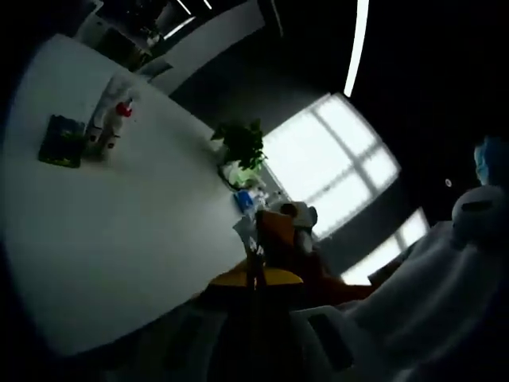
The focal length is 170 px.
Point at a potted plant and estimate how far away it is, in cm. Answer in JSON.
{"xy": [242, 143], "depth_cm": 107.0}
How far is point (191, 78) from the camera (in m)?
2.705
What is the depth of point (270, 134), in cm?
258.7
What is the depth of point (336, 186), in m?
2.275
